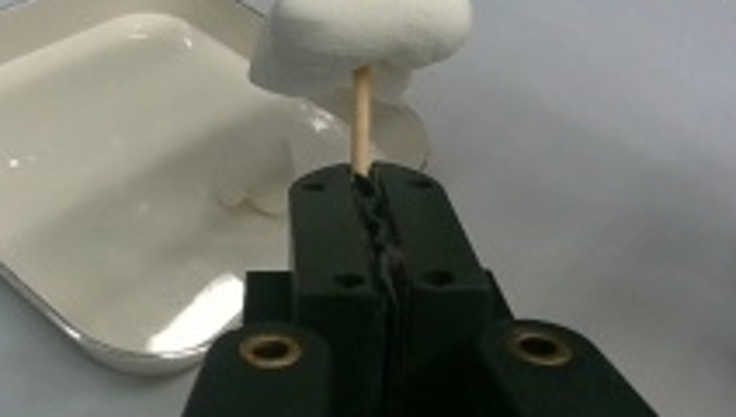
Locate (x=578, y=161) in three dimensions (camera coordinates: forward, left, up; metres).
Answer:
(0.317, -0.084, 0.019)

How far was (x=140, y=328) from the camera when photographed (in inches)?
8.03

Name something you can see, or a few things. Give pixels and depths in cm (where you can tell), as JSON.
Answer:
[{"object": "wooden skewer", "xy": [359, 130]}, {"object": "tray", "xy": [74, 168], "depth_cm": 23.9}]

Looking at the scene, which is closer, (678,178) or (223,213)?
(223,213)

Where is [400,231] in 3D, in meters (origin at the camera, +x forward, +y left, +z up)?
(0.092, -0.004, -0.003)

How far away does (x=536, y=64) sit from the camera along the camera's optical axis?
0.364 meters

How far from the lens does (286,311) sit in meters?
0.087

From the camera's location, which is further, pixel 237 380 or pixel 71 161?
pixel 71 161

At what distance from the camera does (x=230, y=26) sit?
0.991 ft

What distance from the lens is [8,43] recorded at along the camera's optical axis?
262 mm

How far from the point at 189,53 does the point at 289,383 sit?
25.1 centimetres

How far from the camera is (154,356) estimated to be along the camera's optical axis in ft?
0.598

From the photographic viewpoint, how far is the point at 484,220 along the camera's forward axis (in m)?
0.277

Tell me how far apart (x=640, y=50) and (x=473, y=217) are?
7.15 inches

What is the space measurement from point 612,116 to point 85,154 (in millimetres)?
230

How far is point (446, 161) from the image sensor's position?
0.295 meters

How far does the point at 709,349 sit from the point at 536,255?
6.3 centimetres

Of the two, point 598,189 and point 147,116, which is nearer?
point 147,116
